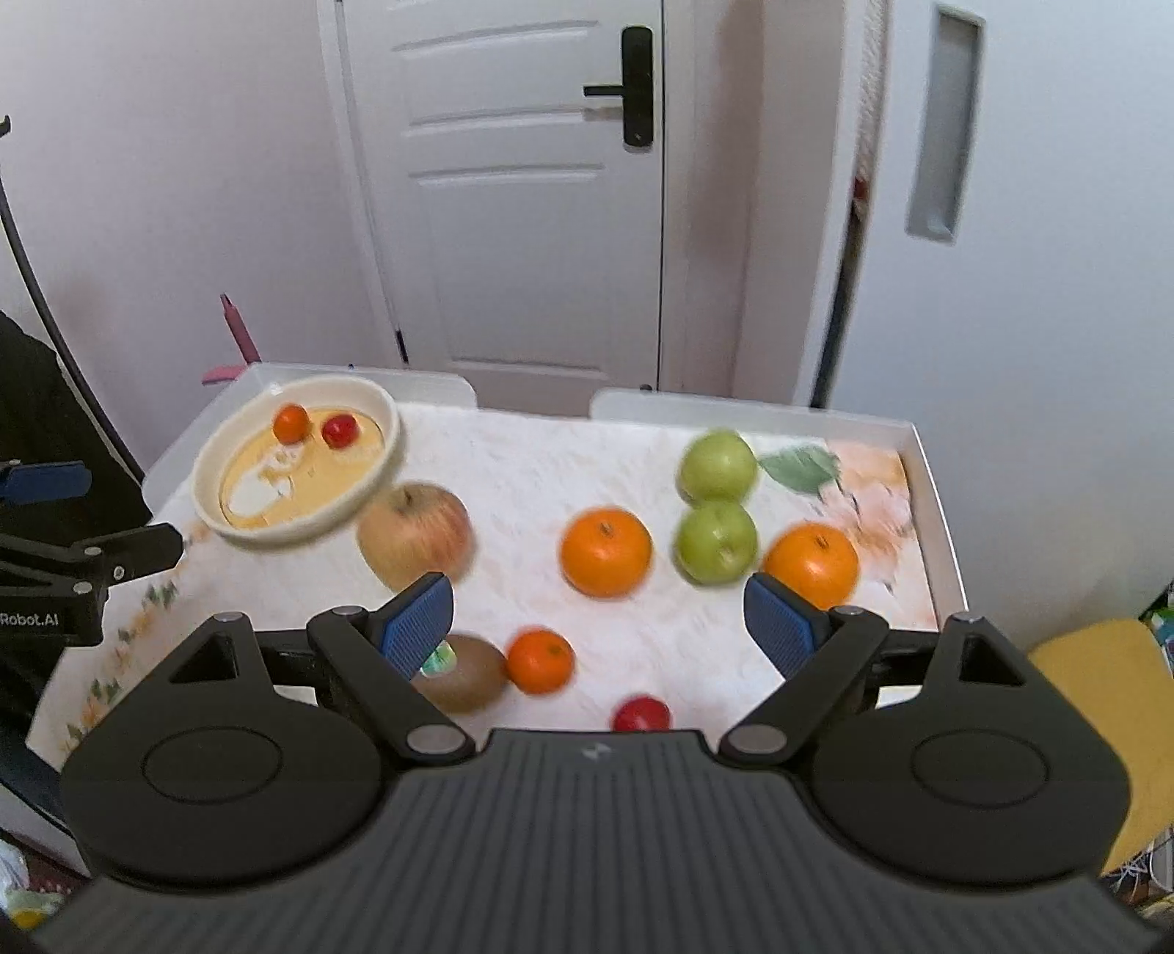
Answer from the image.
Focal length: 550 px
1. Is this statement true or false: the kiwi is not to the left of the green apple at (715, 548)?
false
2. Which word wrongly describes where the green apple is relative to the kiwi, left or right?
left
